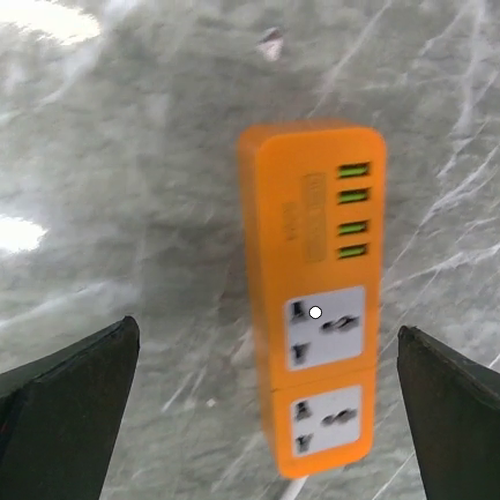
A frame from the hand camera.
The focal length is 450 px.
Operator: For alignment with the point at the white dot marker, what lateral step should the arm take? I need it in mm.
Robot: right by 18 millimeters
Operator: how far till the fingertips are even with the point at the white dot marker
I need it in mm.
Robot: 24 millimeters
